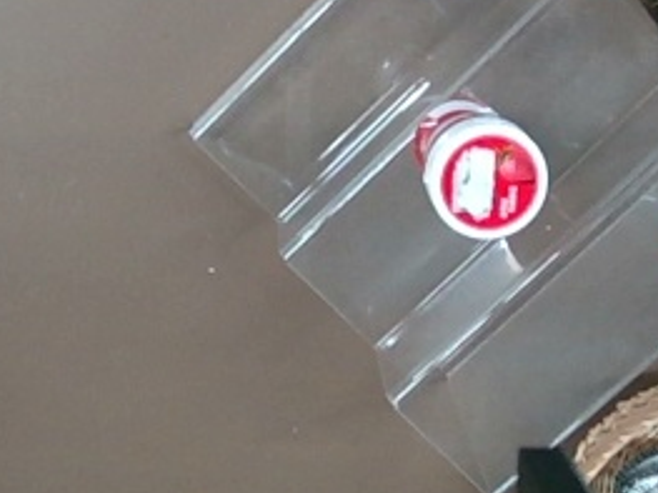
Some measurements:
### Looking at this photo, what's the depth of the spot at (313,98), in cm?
60.0 centimeters.

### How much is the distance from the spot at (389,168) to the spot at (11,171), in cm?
Somewhere around 23.5 centimeters.

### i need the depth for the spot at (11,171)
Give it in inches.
I'd say 24.1 inches.

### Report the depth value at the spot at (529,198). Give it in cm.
The depth is 41.8 centimeters.

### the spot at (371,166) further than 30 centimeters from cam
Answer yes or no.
Yes

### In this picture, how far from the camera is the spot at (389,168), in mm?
583 millimeters from the camera.

